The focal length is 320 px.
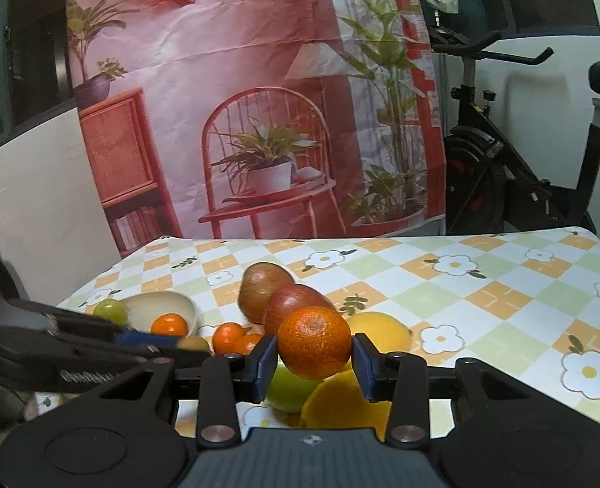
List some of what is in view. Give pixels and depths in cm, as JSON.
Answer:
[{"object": "tangerine", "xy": [314, 341], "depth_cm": 12.9}, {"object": "lemon", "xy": [345, 404], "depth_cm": 16.3}, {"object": "green fruit", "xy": [288, 387], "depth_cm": 20.6}]

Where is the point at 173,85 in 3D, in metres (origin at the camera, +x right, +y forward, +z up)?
(-0.364, 0.805, 0.457)

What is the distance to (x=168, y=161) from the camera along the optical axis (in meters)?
0.867

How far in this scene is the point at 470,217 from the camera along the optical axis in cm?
125.1

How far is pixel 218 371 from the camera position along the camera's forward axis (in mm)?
85

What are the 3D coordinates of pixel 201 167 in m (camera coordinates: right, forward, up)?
(-0.292, 0.911, 0.228)

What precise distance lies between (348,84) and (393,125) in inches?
9.00

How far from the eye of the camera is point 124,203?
0.848 metres

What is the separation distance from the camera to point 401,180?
1166 millimetres

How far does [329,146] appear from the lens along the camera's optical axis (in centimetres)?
103.4

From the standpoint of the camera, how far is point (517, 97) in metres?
1.084

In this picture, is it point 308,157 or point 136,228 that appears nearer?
point 136,228

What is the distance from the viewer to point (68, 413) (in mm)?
51

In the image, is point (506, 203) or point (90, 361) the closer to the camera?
point (90, 361)

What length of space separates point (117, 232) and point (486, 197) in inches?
52.54

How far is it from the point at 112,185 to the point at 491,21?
6.076ft

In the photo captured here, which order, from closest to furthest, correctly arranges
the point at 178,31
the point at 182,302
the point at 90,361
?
the point at 90,361 → the point at 182,302 → the point at 178,31

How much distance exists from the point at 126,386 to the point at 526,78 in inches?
61.37
